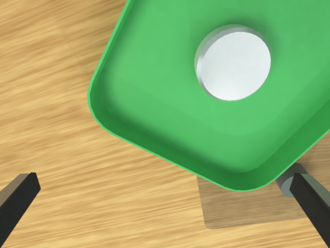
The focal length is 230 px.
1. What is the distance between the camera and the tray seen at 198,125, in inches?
About 13 in from the camera.
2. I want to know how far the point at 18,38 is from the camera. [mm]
The camera is 279 mm from the point at 18,38.
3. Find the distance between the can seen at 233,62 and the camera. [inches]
10 in from the camera.
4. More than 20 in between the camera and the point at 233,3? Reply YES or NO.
NO
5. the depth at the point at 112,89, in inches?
It's roughly 12 in from the lens.
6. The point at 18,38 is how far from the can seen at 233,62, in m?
About 0.26 m, straight-line.
